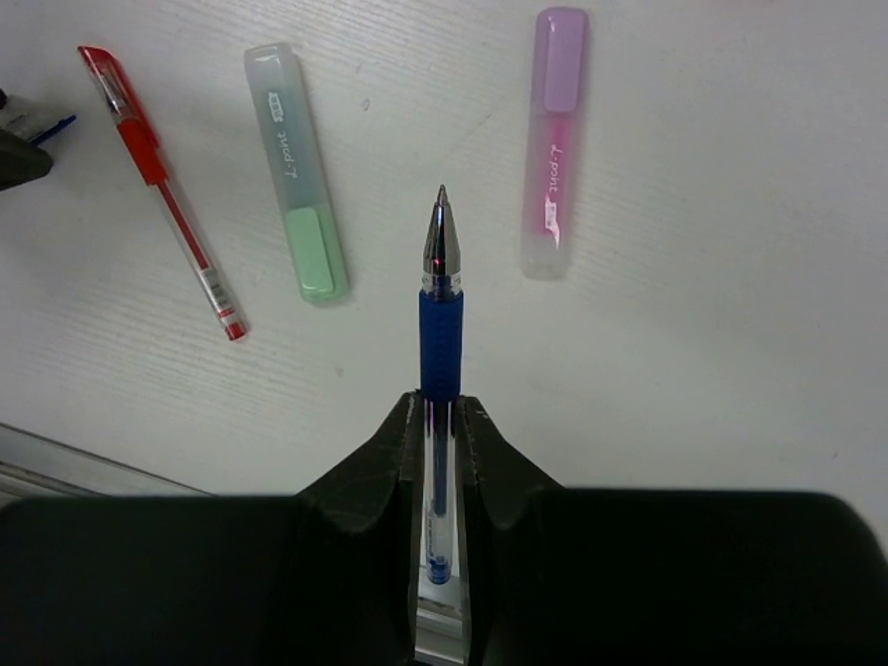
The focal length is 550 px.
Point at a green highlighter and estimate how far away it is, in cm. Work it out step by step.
Pixel: (272, 65)
Opposite edges: (267, 46), (330, 300)
Size in the image = sqrt((330 - 267)**2 + (300 - 46)**2) = 262 px
Physical size ~ 11.9 cm
Distance = focal length * physical size / size in the image = 550 * 11.9 / 262 = 25.0 cm
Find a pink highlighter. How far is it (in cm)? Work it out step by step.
Pixel: (562, 28)
Opposite edges: (529, 141), (577, 144)
Size in the image = sqrt((577 - 529)**2 + (144 - 141)**2) = 48 px
Physical size ~ 2.2 cm
Distance = focal length * physical size / size in the image = 550 * 2.2 / 48 = 25.2 cm
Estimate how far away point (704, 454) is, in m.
0.294
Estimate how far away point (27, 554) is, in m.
0.032
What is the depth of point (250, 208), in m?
0.266
